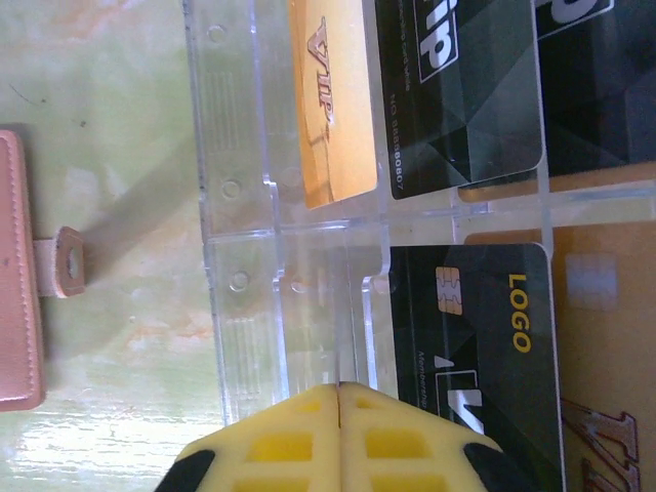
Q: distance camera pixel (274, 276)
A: 16.2 centimeters
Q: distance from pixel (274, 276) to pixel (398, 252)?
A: 6.3 centimeters
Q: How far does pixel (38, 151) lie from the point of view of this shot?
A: 15.4 centimeters
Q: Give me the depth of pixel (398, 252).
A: 11.6 centimeters
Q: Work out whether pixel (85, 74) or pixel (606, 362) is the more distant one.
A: pixel (85, 74)
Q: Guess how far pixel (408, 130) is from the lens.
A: 10.6 centimeters
